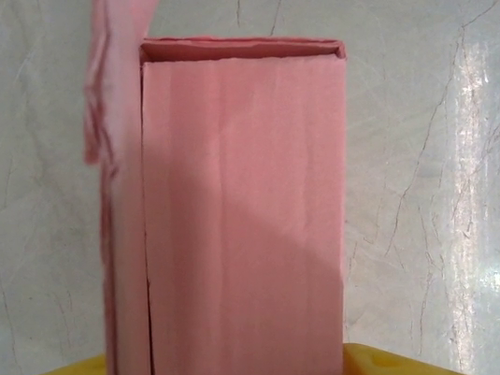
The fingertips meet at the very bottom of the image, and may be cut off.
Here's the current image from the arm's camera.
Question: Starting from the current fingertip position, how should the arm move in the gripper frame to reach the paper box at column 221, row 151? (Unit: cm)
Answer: 0.5 centimeters left, 5.5 centimeters up and 0.0 centimeters back

